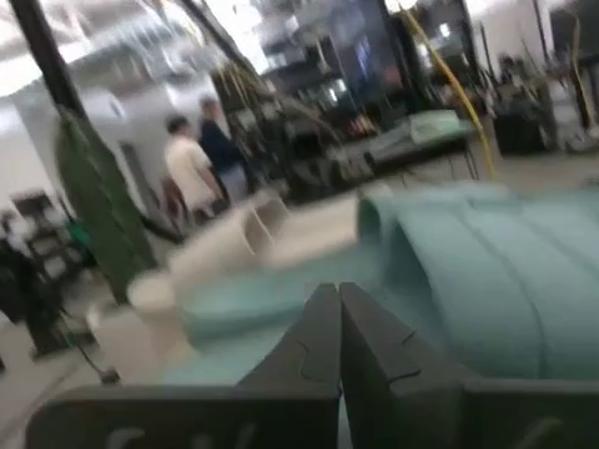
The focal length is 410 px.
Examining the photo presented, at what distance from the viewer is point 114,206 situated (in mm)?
464

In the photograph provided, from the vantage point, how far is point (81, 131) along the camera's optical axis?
17.65 inches

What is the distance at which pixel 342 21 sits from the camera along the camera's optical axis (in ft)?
3.96

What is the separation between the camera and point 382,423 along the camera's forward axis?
66mm

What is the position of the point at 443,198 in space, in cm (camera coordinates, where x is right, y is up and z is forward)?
(7.7, 1.4, 21.5)

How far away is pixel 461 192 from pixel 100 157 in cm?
40.0

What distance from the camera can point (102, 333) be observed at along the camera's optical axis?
1.498 ft

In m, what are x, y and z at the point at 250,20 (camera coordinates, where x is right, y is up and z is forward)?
(-0.569, 2.358, 4.674)

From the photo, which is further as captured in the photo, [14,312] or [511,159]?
[511,159]

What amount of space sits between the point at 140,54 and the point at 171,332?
5128mm

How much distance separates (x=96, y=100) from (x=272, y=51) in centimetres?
213.8

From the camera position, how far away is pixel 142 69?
4733mm

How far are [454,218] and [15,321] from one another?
964 millimetres

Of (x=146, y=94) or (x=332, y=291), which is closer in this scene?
(x=332, y=291)

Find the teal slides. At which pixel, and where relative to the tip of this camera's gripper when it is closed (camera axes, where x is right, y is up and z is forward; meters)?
(504, 287), offset (0.050, 0.001, 0.010)

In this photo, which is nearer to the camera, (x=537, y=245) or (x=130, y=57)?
(x=537, y=245)

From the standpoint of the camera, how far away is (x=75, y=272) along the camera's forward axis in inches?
36.11

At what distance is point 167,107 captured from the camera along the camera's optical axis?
191.60 inches
